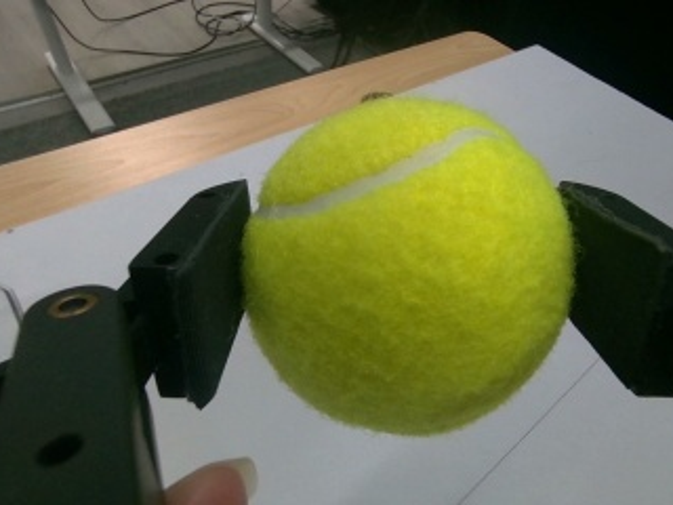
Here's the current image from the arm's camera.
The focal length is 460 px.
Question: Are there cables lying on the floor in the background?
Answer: Yes, there are dark cables on the floor.

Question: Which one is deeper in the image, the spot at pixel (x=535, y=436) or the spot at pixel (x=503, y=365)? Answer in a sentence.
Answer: That would be the spot at pixel (x=535, y=436).

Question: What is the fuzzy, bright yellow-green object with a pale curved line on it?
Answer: A tennis ball

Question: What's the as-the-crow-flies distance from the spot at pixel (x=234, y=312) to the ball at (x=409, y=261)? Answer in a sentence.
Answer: They're about 4.5 cm apart.

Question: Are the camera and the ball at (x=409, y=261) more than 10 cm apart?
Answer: Nope.

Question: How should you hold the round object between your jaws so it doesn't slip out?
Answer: Grip firmly on opposite sides, around its middle

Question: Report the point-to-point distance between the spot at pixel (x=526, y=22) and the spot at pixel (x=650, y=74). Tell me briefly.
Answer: About 44.5 cm, straight-line.

